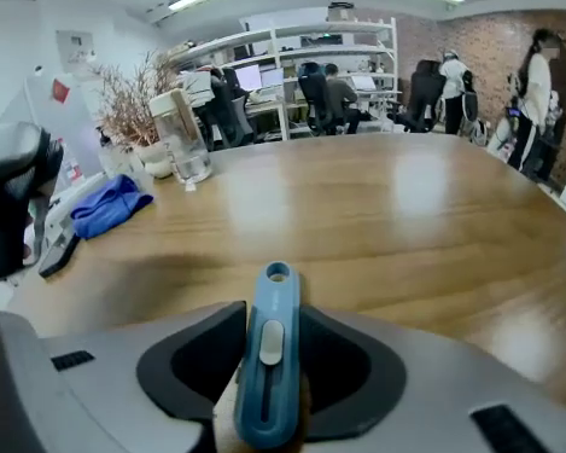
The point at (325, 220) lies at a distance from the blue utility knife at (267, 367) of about 13.8 cm.
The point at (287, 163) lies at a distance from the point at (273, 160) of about 3.7 cm.
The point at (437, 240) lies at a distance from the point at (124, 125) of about 52.7 cm.
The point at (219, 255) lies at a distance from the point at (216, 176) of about 19.7 cm.
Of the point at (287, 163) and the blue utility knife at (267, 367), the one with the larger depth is the point at (287, 163).
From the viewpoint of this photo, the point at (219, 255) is 16.9 cm away.
